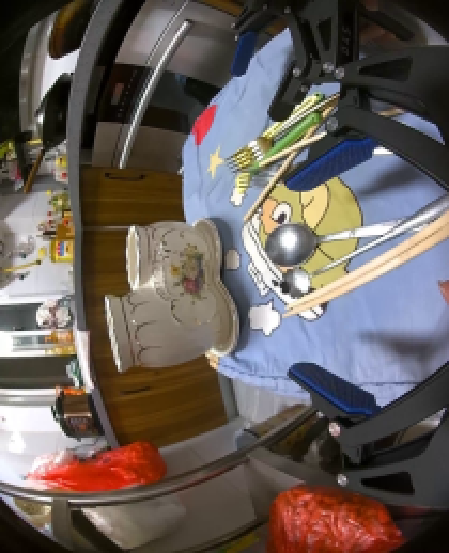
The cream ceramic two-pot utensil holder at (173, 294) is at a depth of 212 mm.
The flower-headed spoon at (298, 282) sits 186 mm from the camera.
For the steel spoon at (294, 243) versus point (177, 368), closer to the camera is the steel spoon at (294, 243).
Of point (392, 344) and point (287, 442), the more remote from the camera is point (287, 442).
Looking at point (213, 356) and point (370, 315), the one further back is point (213, 356).
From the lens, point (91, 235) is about 921 mm away.
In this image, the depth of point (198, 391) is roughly 1042 mm.
